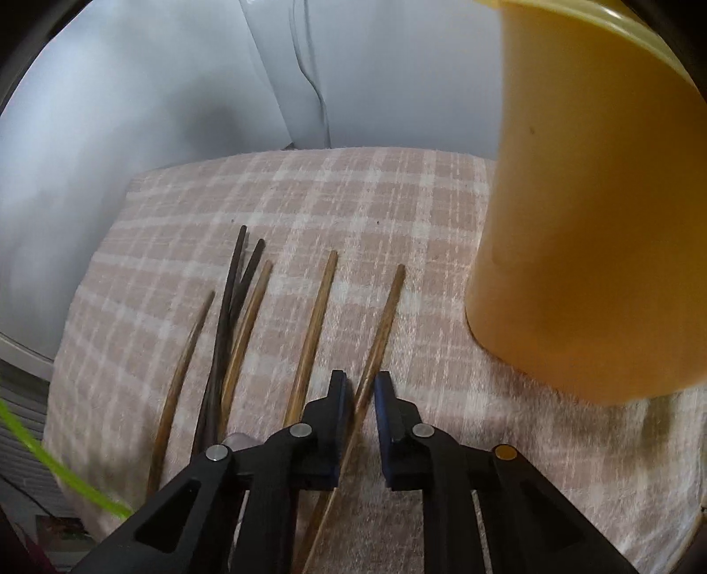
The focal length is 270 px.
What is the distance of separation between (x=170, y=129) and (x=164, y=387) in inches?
14.45

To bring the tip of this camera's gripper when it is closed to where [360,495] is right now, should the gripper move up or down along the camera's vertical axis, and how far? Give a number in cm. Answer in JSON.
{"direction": "down", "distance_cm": 4.9}

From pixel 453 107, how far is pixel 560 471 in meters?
0.333

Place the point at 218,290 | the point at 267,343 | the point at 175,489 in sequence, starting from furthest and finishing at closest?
the point at 218,290, the point at 267,343, the point at 175,489

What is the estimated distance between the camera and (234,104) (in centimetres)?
31.9

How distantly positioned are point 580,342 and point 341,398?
86 mm

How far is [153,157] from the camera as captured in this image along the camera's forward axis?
271mm

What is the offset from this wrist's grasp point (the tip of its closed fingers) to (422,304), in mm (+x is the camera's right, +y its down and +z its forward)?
(33, -38, 7)

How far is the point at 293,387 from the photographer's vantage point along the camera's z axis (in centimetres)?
12.7

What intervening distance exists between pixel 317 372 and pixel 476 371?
0.077m

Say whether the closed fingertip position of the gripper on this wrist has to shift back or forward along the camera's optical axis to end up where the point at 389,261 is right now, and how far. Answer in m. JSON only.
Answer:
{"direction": "forward", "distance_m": 0.021}

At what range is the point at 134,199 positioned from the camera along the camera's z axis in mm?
248

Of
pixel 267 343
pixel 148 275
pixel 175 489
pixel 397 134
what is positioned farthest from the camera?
pixel 397 134

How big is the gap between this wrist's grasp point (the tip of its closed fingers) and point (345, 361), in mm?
11

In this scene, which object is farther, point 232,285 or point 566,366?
point 232,285

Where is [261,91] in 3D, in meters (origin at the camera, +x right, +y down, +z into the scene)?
(-0.162, -0.370, 0.336)

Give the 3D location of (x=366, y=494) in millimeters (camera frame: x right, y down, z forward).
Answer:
(5, 85, 101)

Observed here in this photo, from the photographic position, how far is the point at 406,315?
136 mm

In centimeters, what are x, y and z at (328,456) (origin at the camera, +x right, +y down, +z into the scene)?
(-0.8, 4.2, 6.7)

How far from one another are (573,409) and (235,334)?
190 millimetres

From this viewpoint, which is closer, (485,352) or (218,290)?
(485,352)

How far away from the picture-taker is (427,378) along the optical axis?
0.121 m

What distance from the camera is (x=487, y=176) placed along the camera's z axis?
0.557 ft

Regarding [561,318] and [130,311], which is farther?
[130,311]

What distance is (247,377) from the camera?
13.4 cm

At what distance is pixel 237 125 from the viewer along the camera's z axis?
35.0 cm

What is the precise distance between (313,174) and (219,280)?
107 millimetres
